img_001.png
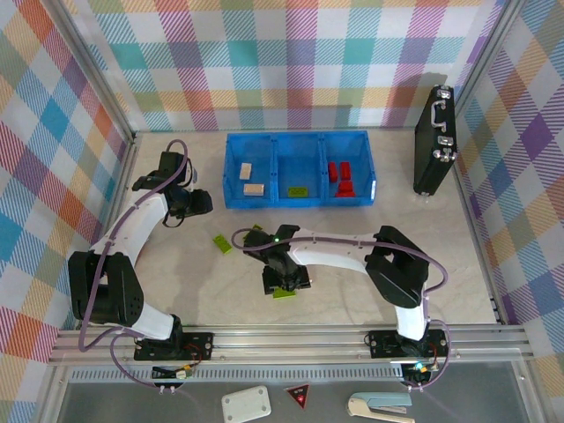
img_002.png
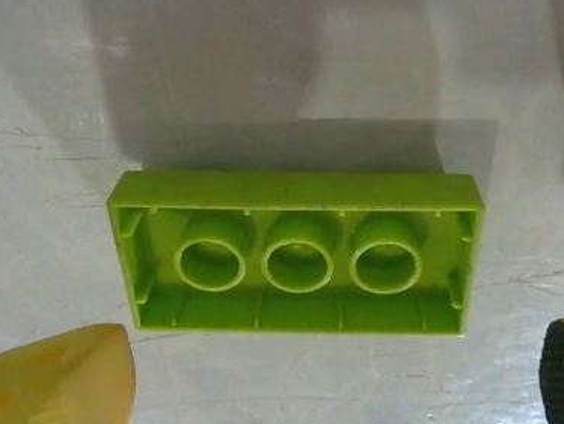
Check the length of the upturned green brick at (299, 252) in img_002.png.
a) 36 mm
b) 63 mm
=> b
